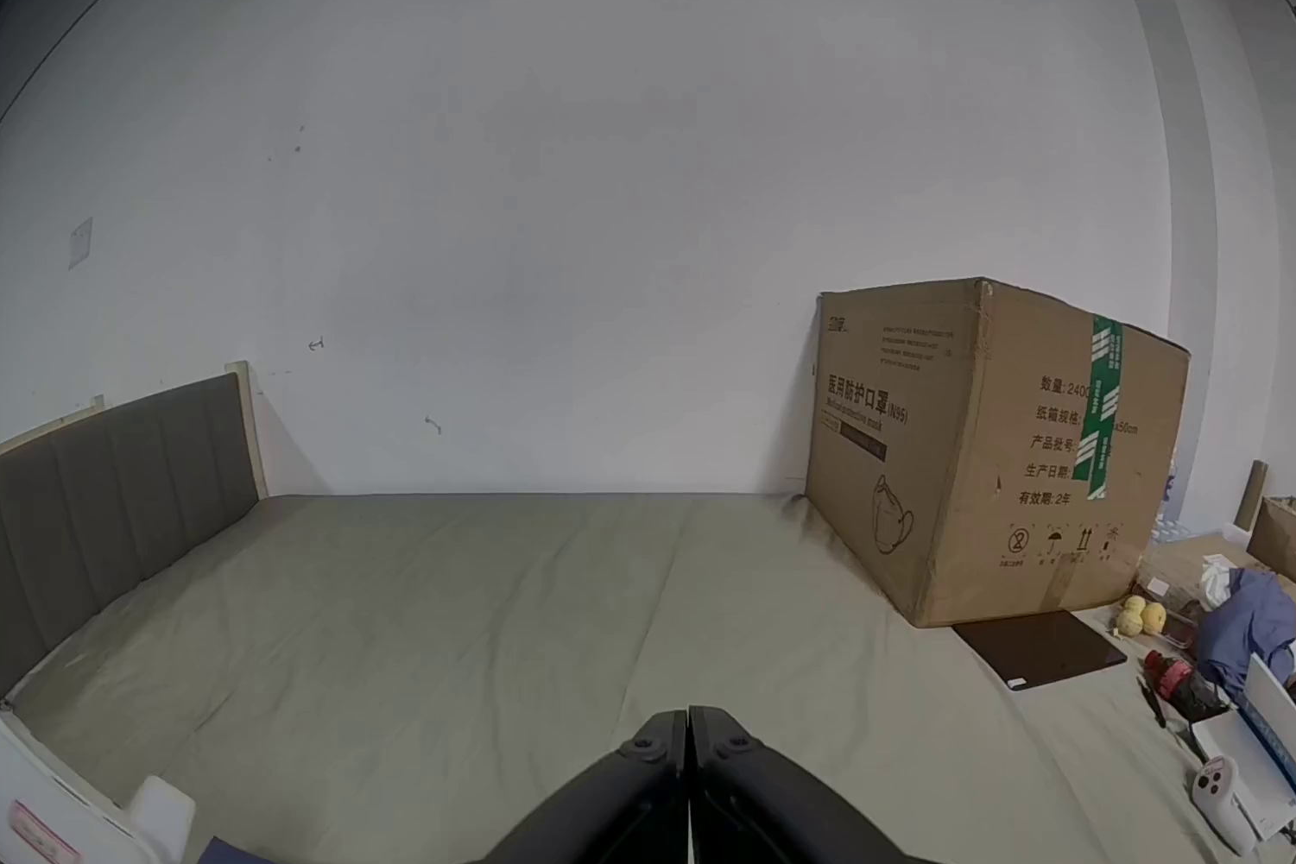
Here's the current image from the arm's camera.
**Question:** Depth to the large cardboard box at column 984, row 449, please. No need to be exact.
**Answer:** 58 cm

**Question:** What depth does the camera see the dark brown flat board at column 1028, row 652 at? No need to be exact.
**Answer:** 59 cm

